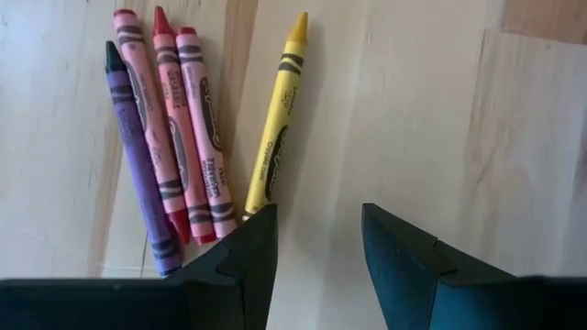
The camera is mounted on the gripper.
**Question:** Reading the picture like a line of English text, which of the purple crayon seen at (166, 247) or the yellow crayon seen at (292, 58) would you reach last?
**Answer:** the yellow crayon

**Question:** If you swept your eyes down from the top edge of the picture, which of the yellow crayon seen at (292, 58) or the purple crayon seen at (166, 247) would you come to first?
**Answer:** the yellow crayon

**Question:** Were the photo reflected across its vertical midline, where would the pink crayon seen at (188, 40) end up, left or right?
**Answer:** right

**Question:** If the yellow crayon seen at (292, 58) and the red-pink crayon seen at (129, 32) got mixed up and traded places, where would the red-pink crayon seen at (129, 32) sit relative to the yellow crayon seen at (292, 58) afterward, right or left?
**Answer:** right

